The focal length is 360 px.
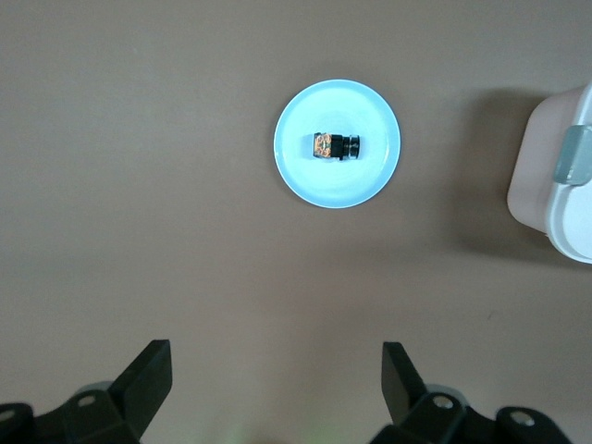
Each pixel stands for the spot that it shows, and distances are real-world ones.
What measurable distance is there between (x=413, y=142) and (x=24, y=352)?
2.435 feet

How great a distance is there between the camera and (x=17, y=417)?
0.096 metres

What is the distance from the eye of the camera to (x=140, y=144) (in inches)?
21.49

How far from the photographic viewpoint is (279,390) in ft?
2.082

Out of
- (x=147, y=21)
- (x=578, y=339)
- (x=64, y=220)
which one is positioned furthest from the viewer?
(x=578, y=339)

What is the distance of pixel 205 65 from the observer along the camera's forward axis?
1.716 ft

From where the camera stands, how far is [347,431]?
65.3 cm

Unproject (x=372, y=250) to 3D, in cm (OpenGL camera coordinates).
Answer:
(11.9, -3.9, -58.3)

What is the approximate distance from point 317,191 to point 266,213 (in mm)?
87

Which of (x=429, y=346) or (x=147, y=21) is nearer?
(x=147, y=21)

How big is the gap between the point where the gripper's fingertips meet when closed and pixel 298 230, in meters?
0.414

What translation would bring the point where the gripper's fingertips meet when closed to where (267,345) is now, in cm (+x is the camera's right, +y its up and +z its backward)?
(-4.3, -14.3, -45.2)

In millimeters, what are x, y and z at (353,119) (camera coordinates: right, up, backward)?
(82, 158, -533)

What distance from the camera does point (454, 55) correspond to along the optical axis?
523 mm

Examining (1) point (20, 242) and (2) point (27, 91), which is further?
(1) point (20, 242)

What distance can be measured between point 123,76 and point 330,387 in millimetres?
607

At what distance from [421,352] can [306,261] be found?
26.1cm

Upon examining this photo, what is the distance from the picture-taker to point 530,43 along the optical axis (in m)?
0.520

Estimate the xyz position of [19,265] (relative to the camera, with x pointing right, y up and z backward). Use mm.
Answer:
(-459, -64, -584)

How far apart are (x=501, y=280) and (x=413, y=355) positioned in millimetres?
196

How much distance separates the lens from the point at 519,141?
1.798 ft

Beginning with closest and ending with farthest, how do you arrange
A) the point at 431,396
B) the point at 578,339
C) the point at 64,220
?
1. the point at 431,396
2. the point at 64,220
3. the point at 578,339

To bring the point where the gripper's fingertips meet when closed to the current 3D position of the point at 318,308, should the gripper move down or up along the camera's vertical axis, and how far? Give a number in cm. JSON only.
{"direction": "down", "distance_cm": 7.6}

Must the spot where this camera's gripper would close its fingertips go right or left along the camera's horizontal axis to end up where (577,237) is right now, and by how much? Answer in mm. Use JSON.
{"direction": "right", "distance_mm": 338}

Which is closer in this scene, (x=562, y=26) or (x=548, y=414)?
(x=562, y=26)

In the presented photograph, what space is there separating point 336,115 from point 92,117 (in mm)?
368

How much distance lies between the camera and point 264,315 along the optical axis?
0.605 m
